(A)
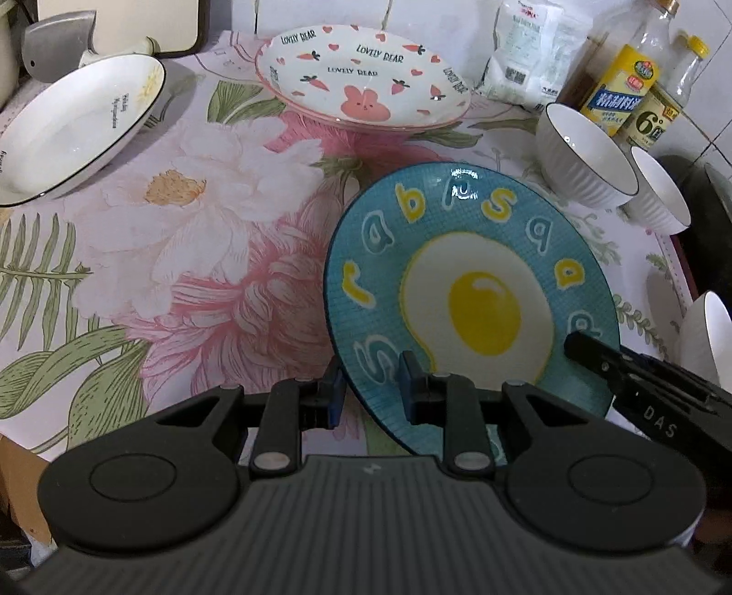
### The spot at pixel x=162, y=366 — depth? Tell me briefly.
Roughly 155 mm from the viewpoint.

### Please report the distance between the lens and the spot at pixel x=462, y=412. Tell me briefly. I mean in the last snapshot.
80 mm from the camera.

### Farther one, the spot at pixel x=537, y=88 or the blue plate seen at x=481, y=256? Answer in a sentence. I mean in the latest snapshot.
The spot at pixel x=537, y=88 is farther.

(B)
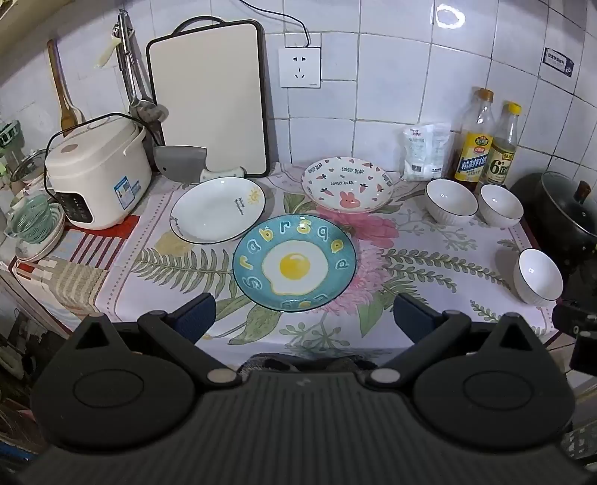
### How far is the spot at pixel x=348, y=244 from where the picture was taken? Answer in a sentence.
It's roughly 470 mm from the lens.

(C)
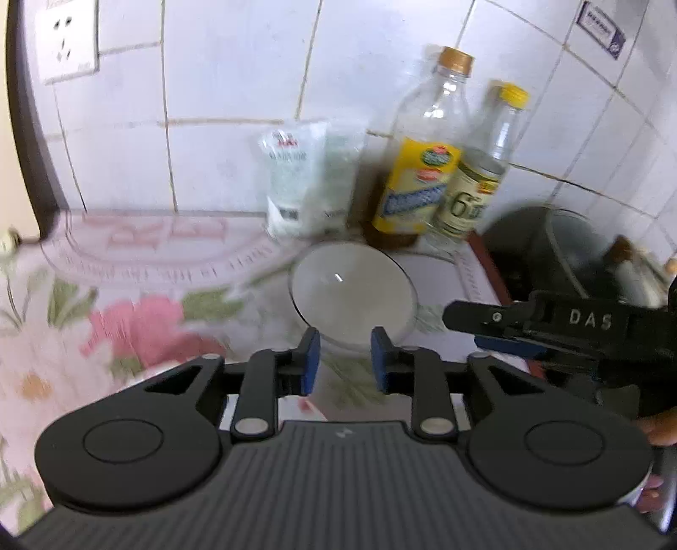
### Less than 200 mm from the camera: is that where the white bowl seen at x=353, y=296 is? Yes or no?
no

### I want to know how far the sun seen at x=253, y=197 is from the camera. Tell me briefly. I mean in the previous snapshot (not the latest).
Roughly 586 mm.

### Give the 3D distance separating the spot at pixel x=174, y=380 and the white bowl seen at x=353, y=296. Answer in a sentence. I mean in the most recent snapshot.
It's about 250 mm.

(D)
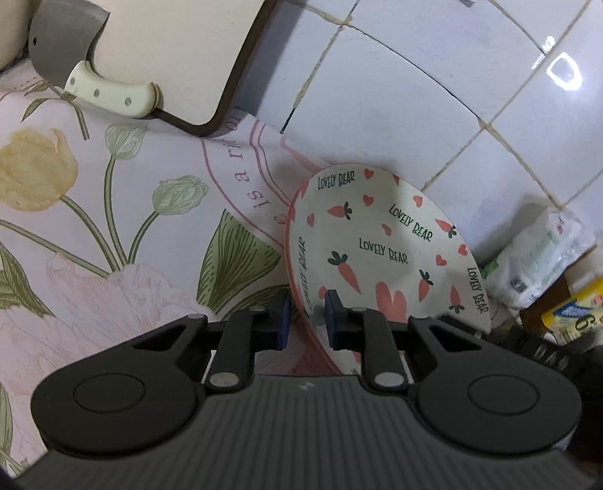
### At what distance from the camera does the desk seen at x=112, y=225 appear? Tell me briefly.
About 145 mm from the camera.

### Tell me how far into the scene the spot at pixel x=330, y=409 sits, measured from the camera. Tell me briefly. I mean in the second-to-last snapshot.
Around 264 mm.

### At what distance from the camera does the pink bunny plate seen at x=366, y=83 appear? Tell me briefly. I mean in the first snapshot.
294 mm, roughly.

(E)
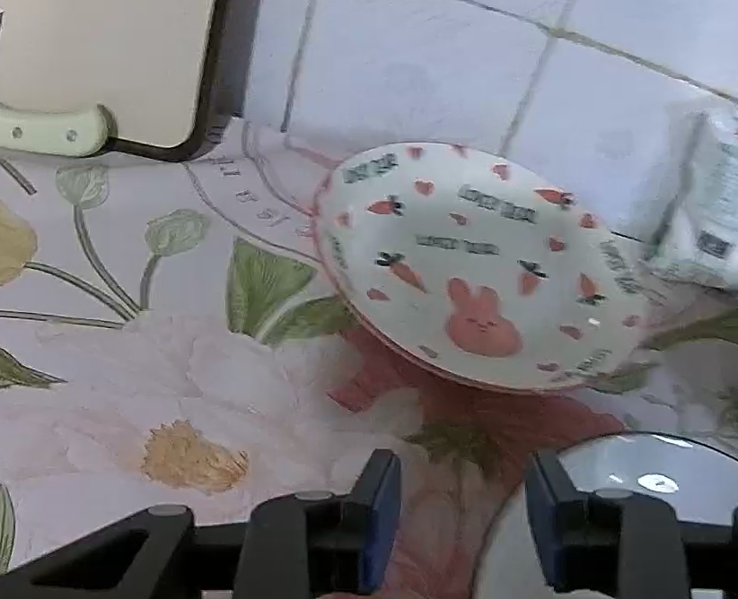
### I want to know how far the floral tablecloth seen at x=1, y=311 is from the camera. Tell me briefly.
Roughly 306 mm from the viewpoint.

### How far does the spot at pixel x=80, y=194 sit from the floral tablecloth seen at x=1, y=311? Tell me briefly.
roughly 94 mm

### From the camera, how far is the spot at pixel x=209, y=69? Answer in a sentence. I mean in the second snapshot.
It's 504 mm away.

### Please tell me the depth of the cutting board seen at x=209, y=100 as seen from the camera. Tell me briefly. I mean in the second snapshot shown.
550 mm or so.

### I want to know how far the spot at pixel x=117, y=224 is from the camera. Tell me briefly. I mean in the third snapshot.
Estimated at 343 mm.

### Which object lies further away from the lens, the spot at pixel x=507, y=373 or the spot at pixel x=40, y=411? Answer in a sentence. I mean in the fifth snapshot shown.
The spot at pixel x=507, y=373 is further.

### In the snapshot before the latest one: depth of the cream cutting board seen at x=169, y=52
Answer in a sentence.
It's roughly 170 mm from the lens.

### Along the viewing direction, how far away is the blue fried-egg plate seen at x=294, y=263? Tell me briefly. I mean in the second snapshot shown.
Around 479 mm.

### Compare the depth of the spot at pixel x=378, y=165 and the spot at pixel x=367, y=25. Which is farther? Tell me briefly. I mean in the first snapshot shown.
Farther: the spot at pixel x=367, y=25

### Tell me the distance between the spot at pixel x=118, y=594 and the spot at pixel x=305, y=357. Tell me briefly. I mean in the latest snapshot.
Estimated: 263 mm.

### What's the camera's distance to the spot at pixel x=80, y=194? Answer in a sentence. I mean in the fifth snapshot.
Its depth is about 369 mm.

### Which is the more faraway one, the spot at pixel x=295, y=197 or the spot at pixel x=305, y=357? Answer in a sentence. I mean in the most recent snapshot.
The spot at pixel x=295, y=197, it's more distant.

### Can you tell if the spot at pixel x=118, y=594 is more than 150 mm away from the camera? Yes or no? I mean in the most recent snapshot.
no

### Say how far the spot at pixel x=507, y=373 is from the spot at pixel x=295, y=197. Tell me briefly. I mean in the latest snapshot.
Best guess: 170 mm.

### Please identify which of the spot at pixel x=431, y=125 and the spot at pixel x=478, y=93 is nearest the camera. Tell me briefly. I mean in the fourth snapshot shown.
Going with the spot at pixel x=478, y=93.

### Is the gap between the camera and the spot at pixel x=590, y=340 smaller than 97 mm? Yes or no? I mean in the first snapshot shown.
no

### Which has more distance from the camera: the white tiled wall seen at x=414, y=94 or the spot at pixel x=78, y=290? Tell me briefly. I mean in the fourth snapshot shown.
Probably the white tiled wall seen at x=414, y=94.

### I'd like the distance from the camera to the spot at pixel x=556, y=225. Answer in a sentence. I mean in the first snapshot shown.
The camera is 226 mm from the spot at pixel x=556, y=225.

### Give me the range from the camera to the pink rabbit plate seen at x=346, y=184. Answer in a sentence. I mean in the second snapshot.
It's 628 mm away.

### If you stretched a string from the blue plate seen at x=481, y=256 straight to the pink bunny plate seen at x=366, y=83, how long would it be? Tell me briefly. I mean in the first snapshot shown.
Straight line: 206 mm.

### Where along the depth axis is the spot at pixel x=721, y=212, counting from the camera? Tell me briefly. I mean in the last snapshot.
Somewhere near 405 mm.

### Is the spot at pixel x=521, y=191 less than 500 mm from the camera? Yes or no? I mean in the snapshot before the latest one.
yes

